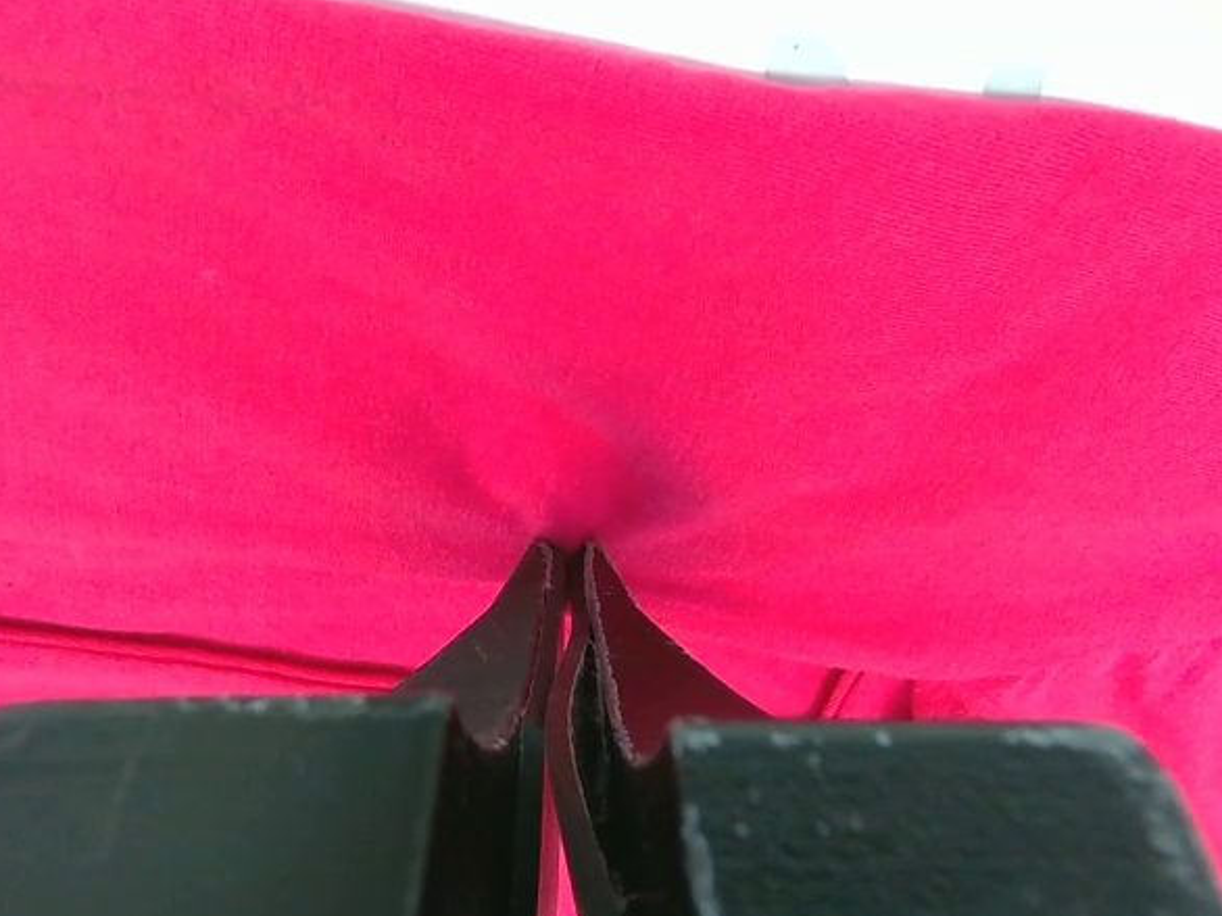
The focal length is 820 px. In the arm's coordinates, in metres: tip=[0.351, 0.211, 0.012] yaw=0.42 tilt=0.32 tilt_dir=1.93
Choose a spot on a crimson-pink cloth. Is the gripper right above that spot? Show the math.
Crimson-pink cloth: pixel (305, 301)
Going straight down, the gripper lands at: (568, 557)
Error right in the image: about -0.038 m
Error up in the image: about 0.051 m
Image right, in the arm's axes = (cos(yaw), sin(yaw)) = (cos(0.42), sin(0.42)) = (0.913, 0.408)
Image up, in the arm's axes = (-sin(yaw), cos(yaw)) = (-0.408, 0.913)
Move = error right * image right + error up * image up = -0.038 * (0.913, 0.408) + 0.051 * (-0.408, 0.913) = (-0.056, 0.031) m
New position = tip + move = (0.351, 0.211) + (-0.056, 0.031) = (0.295, 0.242) m
Distance to move = sqrt((-0.056)^2 + 0.031^2) = 0.064 m
Lined up (within 0.02 m)? 0.064 >= 0.02, so no
